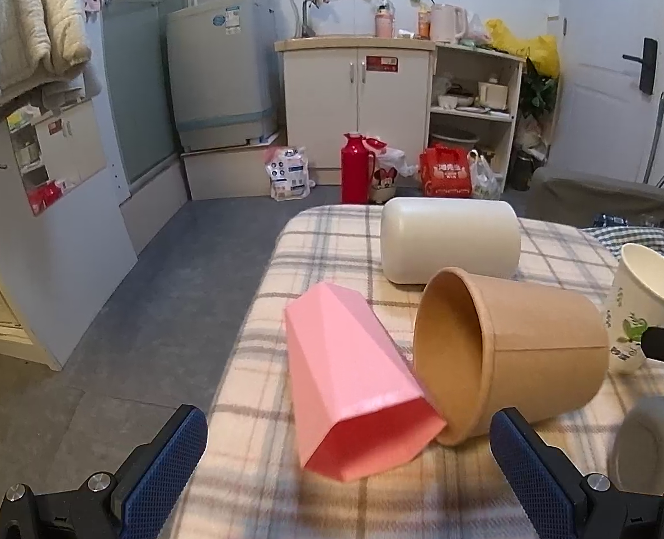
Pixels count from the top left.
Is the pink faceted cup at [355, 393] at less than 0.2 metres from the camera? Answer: yes
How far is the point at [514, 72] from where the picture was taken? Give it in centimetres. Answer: 143.8 centimetres
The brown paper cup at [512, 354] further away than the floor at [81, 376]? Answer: no
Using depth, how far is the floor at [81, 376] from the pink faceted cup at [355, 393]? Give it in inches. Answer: 42.1 inches
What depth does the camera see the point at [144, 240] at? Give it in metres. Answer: 1.409 metres
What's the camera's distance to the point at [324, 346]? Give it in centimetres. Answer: 15.4 centimetres
